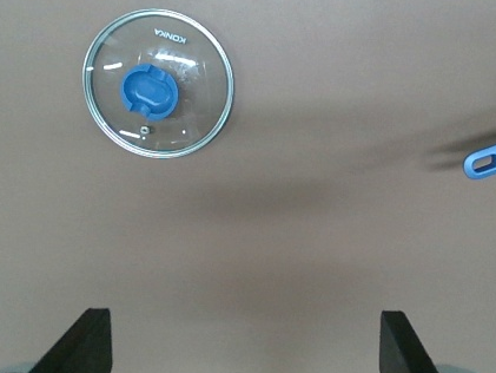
**Question:** Does the lid near (157,72) surpass 12cm in width?
**Answer:** yes

